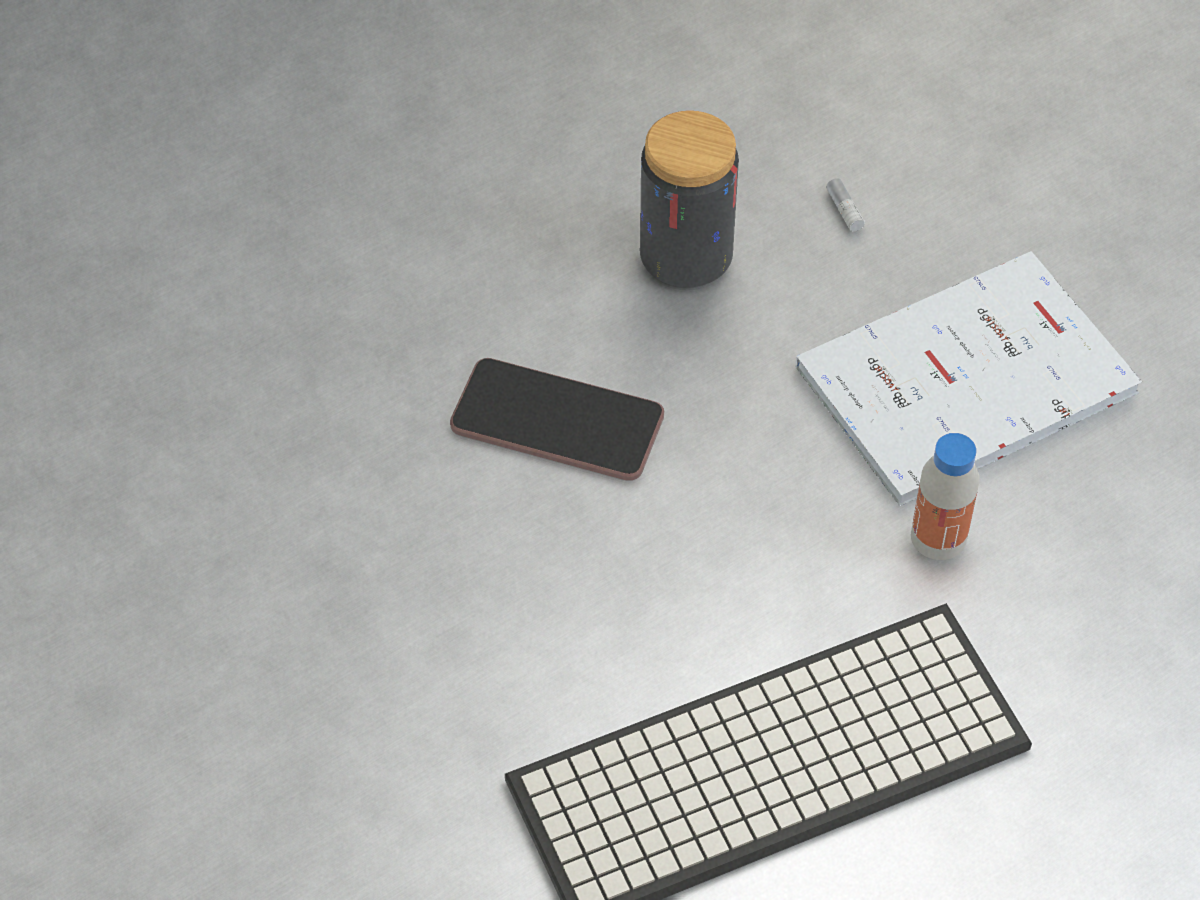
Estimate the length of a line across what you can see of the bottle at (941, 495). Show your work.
Physical size: about 4.2 cm
Edges: (918, 491), (974, 501)
Size in the image = sqrt((974 - 918)^2 + (501 - 491)^2) = 57 px
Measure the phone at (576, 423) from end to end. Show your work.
Physical size: about 15.9 cm
Edges: (462, 392), (653, 444)
Size in the image = sqrt((653 - 462)^2 + (444 - 392)^2) = 198 px
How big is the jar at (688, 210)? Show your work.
Physical size: about 14.9 cm
Edges: (686, 286), (691, 111)
Size in the image = sqrt((691 - 686)^2 + (286 - 111)^2) = 175 px
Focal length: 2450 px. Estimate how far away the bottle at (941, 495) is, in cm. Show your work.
Depth = focal length * physical size / size in the image = 2450 * 4.2 / 57 = 180.5 cm
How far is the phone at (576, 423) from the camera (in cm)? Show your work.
Depth = focal length * physical size / size in the image = 2450 * 15.9 / 198 = 196.7 cm
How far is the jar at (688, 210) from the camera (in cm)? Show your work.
Depth = focal length * physical size / size in the image = 2450 * 14.9 / 175 = 208.6 cm
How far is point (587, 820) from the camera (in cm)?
172.5
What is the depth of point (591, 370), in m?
1.979
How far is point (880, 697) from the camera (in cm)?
178.5
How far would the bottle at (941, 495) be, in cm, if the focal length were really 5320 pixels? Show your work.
Depth = focal length * physical size / size in the image = 5320 * 4.2 / 57 = 392.0 cm
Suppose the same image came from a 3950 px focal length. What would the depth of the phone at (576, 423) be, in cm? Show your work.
Depth = focal length * physical size / size in the image = 3950 * 15.9 / 198 = 317.2 cm
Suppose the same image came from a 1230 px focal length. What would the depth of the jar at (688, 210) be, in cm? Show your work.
Depth = focal length * physical size / size in the image = 1230 * 14.9 / 175 = 104.7 cm
